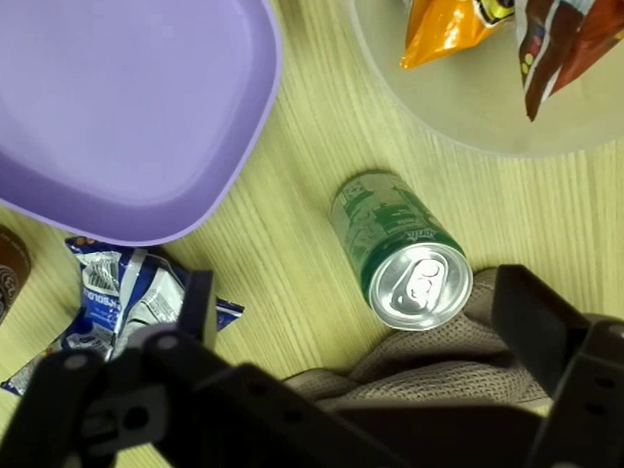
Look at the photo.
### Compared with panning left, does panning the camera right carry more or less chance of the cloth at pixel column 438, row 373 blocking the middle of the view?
more

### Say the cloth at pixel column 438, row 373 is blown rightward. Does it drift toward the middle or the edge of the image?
the edge

